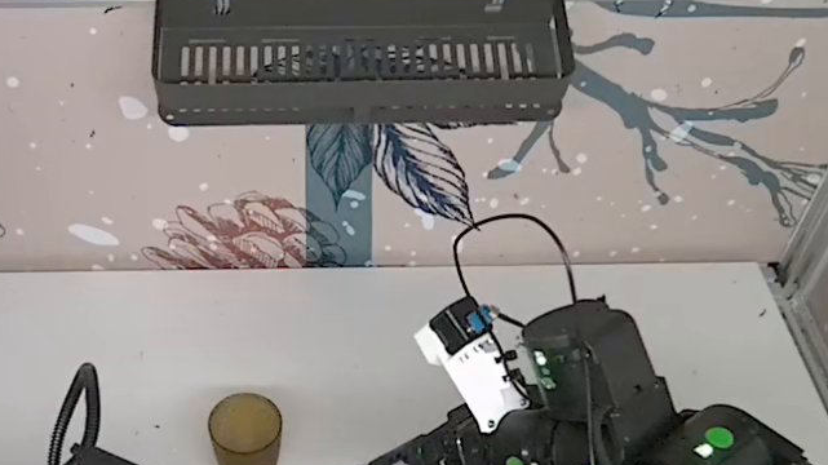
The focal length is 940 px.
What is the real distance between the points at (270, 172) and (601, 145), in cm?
40.2
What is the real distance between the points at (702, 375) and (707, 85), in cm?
33.7
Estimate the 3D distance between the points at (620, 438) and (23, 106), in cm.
79.5
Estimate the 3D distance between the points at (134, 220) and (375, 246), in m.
0.315
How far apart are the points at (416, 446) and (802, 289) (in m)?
0.856
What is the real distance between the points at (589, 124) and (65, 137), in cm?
62.0
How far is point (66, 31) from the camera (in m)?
1.015
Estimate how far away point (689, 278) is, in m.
1.218
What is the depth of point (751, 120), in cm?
109.4
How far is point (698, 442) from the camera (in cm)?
54.4
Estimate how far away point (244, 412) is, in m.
0.985
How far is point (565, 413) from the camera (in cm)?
59.2
